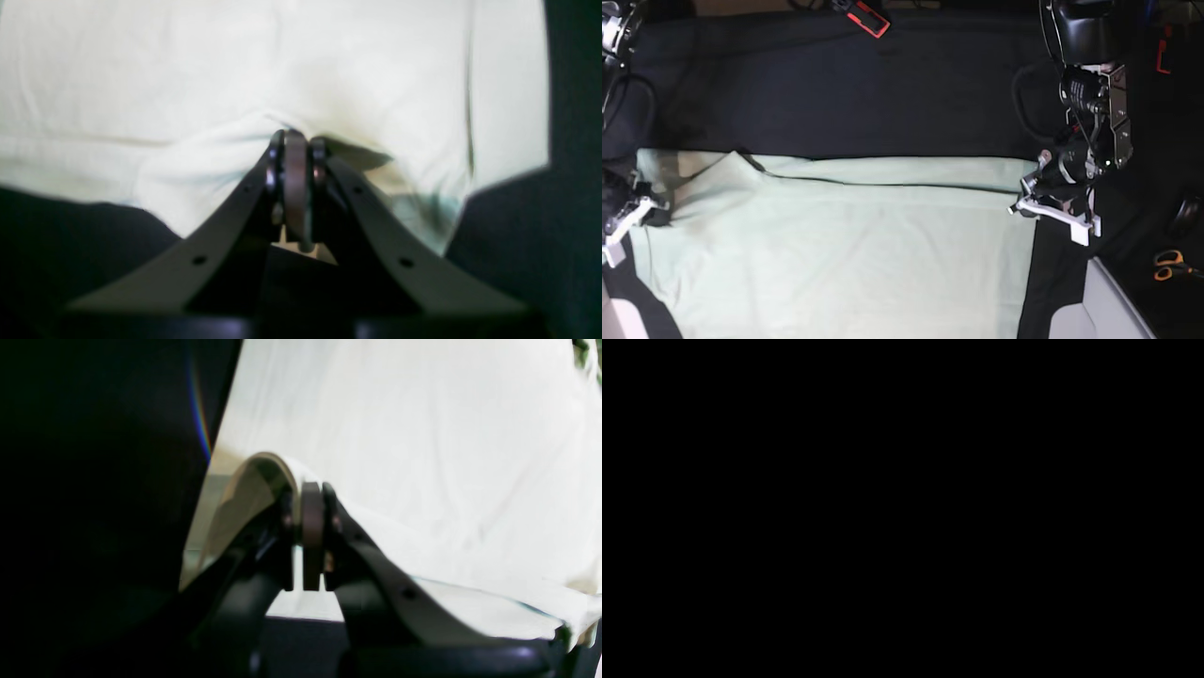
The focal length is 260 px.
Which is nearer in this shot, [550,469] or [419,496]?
[419,496]

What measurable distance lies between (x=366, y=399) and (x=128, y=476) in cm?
16.0

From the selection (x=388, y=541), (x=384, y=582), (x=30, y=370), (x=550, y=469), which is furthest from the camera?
(x=550, y=469)

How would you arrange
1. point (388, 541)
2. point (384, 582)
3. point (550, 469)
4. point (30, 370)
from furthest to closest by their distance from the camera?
point (550, 469), point (388, 541), point (30, 370), point (384, 582)

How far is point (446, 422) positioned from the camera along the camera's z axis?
0.729ft

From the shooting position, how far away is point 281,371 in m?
0.161

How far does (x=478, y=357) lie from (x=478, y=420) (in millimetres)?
60

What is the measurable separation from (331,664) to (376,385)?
20.1 cm

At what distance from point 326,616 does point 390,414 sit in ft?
0.511

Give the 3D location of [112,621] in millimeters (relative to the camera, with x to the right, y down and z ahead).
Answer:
(-96, 54, 125)

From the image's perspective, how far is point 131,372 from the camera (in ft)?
0.422

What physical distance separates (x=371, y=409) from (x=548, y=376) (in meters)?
0.263

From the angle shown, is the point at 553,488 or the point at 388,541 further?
the point at 553,488

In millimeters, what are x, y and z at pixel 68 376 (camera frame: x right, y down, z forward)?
(-113, -64, 119)

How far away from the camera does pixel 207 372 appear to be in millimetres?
143

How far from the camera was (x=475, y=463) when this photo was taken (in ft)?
0.787

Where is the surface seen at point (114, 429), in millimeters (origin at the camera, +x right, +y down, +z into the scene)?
(-95, -40, 126)

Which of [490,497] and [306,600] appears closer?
[306,600]

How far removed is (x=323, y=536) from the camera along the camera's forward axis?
96mm

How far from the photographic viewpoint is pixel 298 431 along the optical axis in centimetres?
16.5

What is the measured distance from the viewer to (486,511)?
24.8 centimetres

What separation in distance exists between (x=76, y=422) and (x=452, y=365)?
0.274 meters

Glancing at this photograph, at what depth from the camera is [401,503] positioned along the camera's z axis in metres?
0.202
